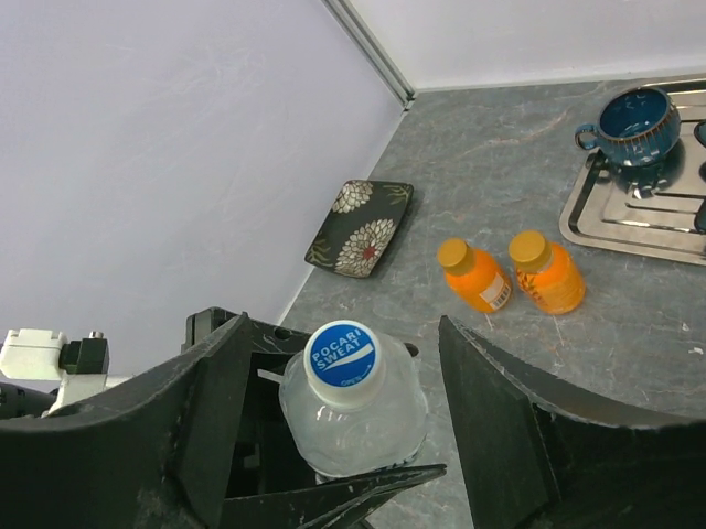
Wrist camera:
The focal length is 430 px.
Measuring how far the cap located at (531, 250) is from the labelled bottle located at (351, 397), with the tape's end hooked on the cap located at (531, 250), which way does the tape run across the photo: right or left?

Left

If a robot that mixes up left and right were told to grab the one on the left in this view, which of the labelled bottle located at (351, 397) or the orange bottle located at (477, 278) would it grab?

The orange bottle

If the photo were rotated a quarter turn clockwise, would the orange bottle located at (477, 278) end up nearer the bottom or top?

Bottom

Towing the orange bottle located at (477, 278) and the labelled bottle located at (351, 397) away from the lens together, is the orange bottle located at (477, 278) the trailing one?

No

Would someone who claims the cap located at (531, 250) lies right of the image centre be mistaken?

No

